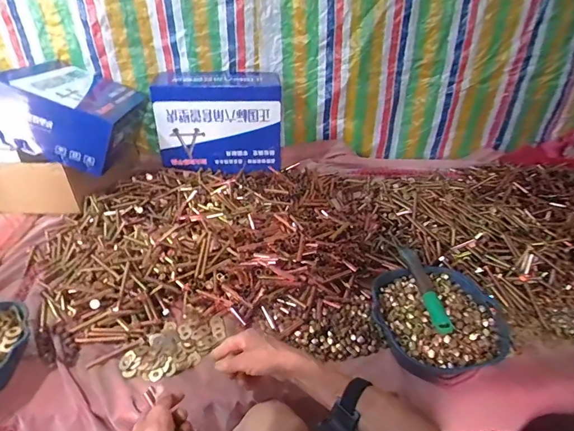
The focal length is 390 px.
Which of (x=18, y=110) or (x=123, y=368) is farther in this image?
(x=18, y=110)

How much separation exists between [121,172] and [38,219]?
0.282 meters

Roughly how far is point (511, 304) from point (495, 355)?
0.695ft

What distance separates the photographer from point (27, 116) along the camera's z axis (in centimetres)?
95.0

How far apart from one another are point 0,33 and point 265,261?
3.547 feet

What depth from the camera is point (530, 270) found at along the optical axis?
88.9 centimetres

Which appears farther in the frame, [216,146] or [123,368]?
[216,146]

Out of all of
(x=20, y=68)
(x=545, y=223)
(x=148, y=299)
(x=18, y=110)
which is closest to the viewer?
(x=148, y=299)

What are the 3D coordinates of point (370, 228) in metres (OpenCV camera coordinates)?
(0.217, 0.033, 1.008)

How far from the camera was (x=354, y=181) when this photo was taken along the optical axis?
1.296 m

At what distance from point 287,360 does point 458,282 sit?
43.6cm

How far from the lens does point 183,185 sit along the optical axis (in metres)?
1.141

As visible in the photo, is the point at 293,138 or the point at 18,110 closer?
the point at 18,110

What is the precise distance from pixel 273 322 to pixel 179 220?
1.301ft

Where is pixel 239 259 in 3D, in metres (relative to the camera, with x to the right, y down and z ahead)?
(-0.106, 0.097, 0.855)

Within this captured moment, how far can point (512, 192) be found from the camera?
1.249 meters

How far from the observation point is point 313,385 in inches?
21.37

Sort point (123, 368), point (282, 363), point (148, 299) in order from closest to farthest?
1. point (282, 363)
2. point (123, 368)
3. point (148, 299)

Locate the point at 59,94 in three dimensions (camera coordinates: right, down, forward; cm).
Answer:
(-57.7, -30.7, 97.8)

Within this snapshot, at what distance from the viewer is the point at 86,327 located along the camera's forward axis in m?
0.756

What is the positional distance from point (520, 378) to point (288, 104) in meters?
1.049

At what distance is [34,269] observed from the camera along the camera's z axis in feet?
2.964

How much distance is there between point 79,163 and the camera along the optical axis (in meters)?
1.010
